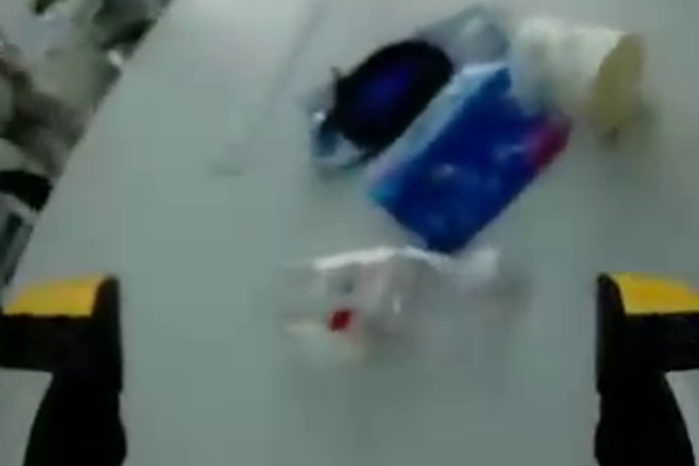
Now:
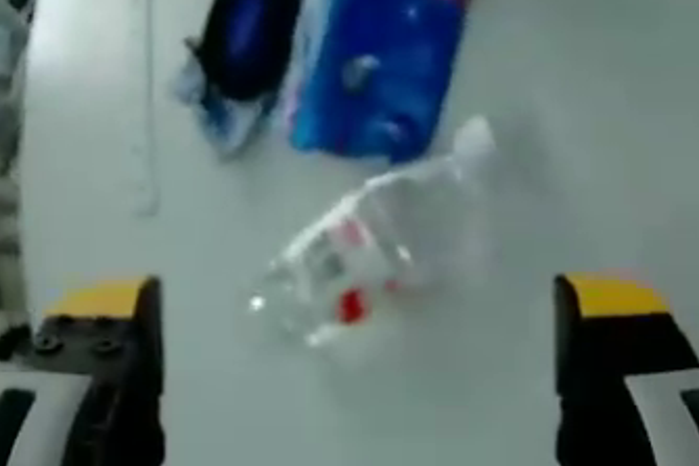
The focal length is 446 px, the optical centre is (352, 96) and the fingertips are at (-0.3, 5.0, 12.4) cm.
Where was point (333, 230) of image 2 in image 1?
[361, 265]
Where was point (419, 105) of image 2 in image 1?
[466, 219]
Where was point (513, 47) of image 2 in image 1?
[551, 218]
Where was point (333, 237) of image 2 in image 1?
[358, 269]
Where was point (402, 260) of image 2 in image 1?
[394, 311]
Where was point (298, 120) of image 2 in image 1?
[383, 179]
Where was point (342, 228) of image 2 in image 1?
[367, 267]
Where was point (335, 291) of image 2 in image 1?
[338, 306]
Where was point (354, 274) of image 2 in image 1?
[357, 301]
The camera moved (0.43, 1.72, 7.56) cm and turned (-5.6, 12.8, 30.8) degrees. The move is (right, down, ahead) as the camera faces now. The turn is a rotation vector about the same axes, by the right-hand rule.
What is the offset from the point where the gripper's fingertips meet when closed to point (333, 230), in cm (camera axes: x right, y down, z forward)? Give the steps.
Same point in image 1: (361, 265)
Lens distortion: too large to triangulate
Estimated depth ~ 19.3 cm
Right of the camera ~ -0.9 cm
Down from the camera ~ 6.0 cm
From the fingertips = (right, down, depth) - fingertips = (-0.9, 6.0, 19.3) - (-0.3, 5.0, 12.4) = (-0.6, 1.0, 6.9) cm
Between the fingers? no
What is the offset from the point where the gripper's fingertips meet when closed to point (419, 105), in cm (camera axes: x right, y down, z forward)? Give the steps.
Same point in image 1: (466, 219)
Lens distortion: too large to triangulate
Estimated depth ~ 22.9 cm
Right of the camera = (x - centre x) * depth / focal length = (419 - 352) * 22.9 / 446 = 3.4 cm
Down from the camera = (y - centre y) * depth / focal length = (105 - 96) * 22.9 / 446 = 0.5 cm
From the fingertips = (right, down, depth) - fingertips = (3.4, 0.5, 22.9) - (-0.3, 5.0, 12.4) = (3.7, -4.5, 10.5) cm
Between the fingers? no
